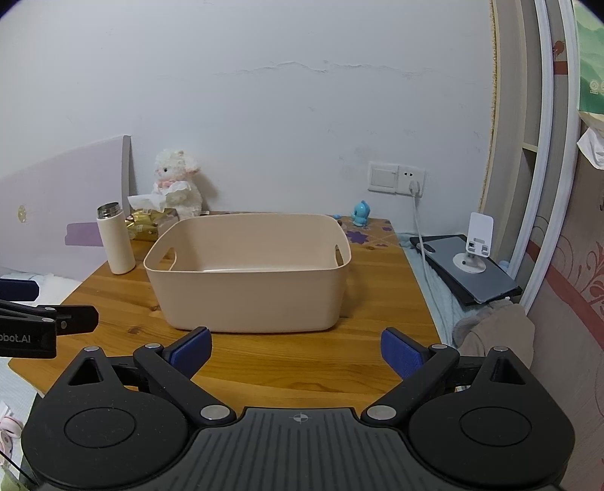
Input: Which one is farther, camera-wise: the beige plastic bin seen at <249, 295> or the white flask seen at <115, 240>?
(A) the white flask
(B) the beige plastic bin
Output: (A)
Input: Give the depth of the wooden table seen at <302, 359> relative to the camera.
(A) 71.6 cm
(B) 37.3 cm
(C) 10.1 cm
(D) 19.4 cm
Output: (B)
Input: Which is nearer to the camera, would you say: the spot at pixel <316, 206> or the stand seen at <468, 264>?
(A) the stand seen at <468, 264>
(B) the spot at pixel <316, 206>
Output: (A)
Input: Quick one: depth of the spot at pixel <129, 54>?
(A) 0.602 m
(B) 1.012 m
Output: (A)
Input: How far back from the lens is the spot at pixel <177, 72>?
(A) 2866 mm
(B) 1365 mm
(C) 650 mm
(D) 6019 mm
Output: (C)
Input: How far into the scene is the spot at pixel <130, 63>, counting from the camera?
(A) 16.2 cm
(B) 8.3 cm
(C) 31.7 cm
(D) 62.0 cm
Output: (D)
